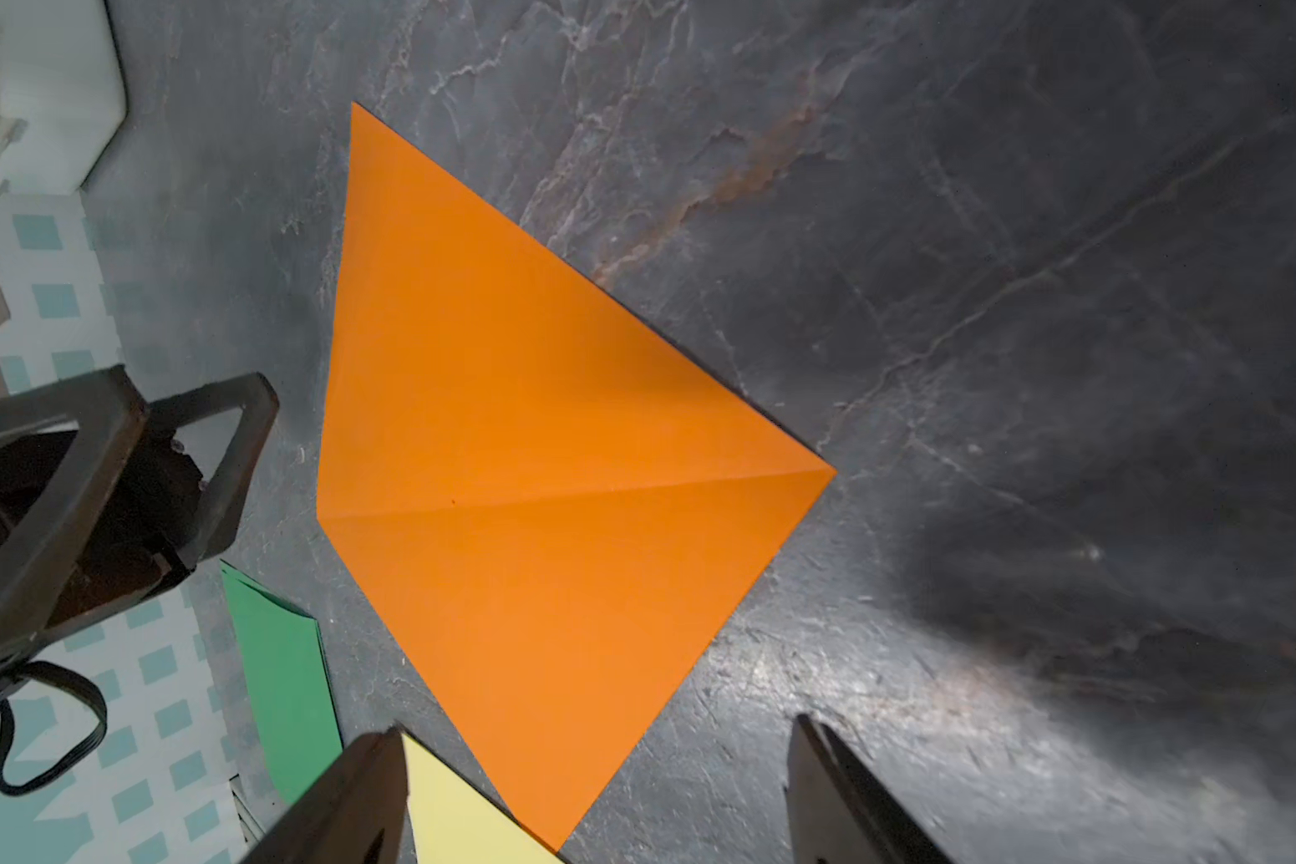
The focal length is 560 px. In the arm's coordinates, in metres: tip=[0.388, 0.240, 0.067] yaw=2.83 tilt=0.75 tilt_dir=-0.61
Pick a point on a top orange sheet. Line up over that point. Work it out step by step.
Top orange sheet: at (561, 497)
Going straight down, the gripper lands at: (742, 640)
Error right in the picture ≈ -0.058 m
Error up in the picture ≈ 0.021 m
Picture right, in the arm's axes = (cos(yaw), sin(yaw)) = (cos(2.83), sin(2.83)) = (-0.952, 0.307)
Picture up, in the arm's axes = (-sin(yaw), cos(yaw)) = (-0.307, -0.952)
Move = error right × picture right + error up × picture up = -0.058 × (-0.952, 0.307) + 0.021 × (-0.307, -0.952) = (0.049, -0.038) m
New position = tip + move = (0.388, 0.240) + (0.049, -0.038) = (0.437, 0.202) m
Distance to move = √(0.049² + (-0.038)²) = 0.062 m
Lined up before the move (within 0.02 m)? 0.062 ≥ 0.02, so no
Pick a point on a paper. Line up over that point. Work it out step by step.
Paper: at (277, 632)
Going straight down, the gripper lands at: (742, 640)
Error right in the picture ≈ -0.335 m
Error up in the picture ≈ -0.134 m
Picture right, in the arm's axes = (cos(yaw), sin(yaw)) = (cos(2.83), sin(2.83)) = (-0.952, 0.307)
Picture up, in the arm's axes = (-sin(yaw), cos(yaw)) = (-0.307, -0.952)
Move = error right × picture right + error up × picture up = -0.335 × (-0.952, 0.307) + (-0.134) × (-0.307, -0.952) = (0.360, 0.025) m
New position = tip + move = (0.388, 0.240) + (0.360, 0.025) = (0.748, 0.265) m
Distance to move = √(0.360² + 0.025²) = 0.361 m
Lined up before the move (within 0.02 m)? 0.361 ≥ 0.02, so no
